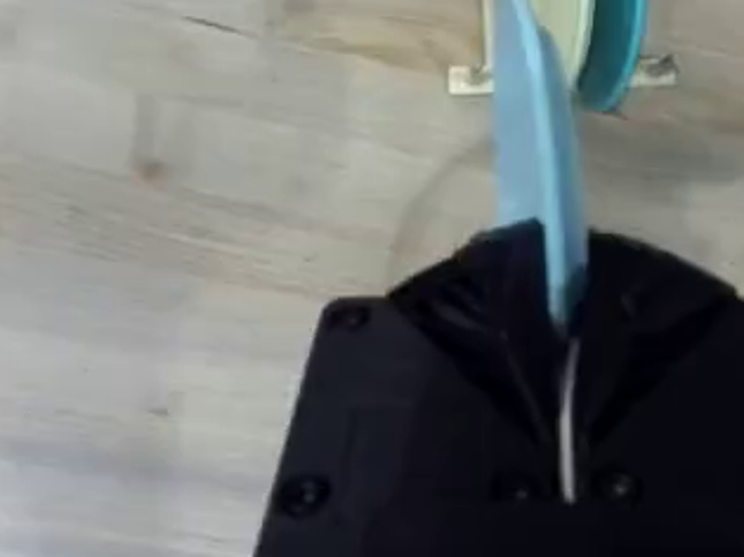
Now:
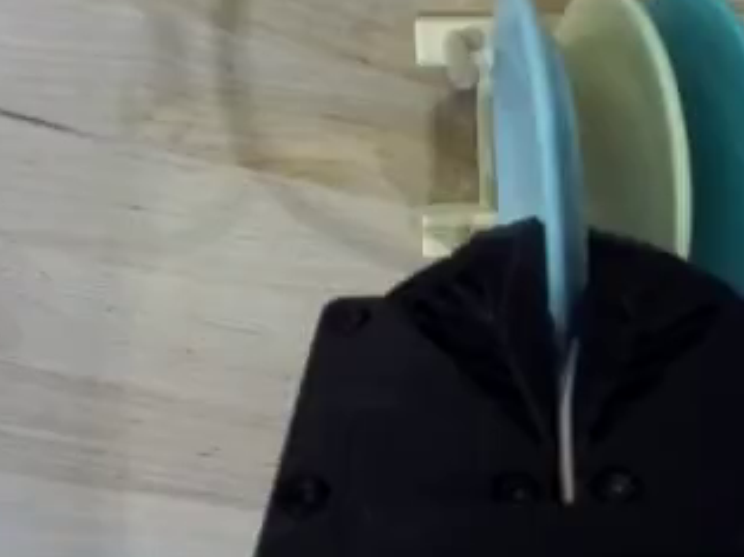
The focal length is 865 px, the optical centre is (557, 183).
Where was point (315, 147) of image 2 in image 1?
[383, 38]
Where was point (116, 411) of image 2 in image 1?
[251, 225]
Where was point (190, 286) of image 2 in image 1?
[303, 133]
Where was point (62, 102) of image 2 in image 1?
[232, 13]
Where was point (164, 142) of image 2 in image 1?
[291, 37]
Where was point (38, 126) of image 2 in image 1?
[217, 28]
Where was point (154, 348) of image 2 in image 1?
[278, 177]
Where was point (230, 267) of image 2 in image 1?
[329, 120]
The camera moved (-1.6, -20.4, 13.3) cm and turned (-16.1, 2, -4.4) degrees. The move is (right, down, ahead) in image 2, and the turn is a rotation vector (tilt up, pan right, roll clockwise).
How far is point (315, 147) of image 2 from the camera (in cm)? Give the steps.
Match in image 1: (383, 38)
Lens distortion: small
Without the rotation = (383, 38) rotated by (16.1, -2, 4.4) degrees = (356, -250)
Shift in y = -250 - 147 = -397 px
Pixels from centre = -250 - 183 = -433 px
Depth = (focal length × move down - pixels from centre × move ahead) / shift = (865 × (-20.4) - (-433) × 13.3) / (-397) = (-17646 - (-5758.9)) / (-397) = -11887.1 / (-397) = 29.9 cm
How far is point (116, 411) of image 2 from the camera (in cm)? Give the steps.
Match in image 1: (251, 225)
Lens distortion: small
Without the rotation = (251, 225) rotated by (16.1, -2, 4.4) degrees = (214, -49)
Shift in y = -49 - 411 = -460 px
Pixels from centre = -49 - 183 = -232 px
Depth = (focal length × move down - pixels from centre × move ahead) / shift = (865 × (-20.4) - (-232) × 13.3) / (-460) = (-17646 - (-3085.6)) / (-460) = -14560.4 / (-460) = 31.7 cm
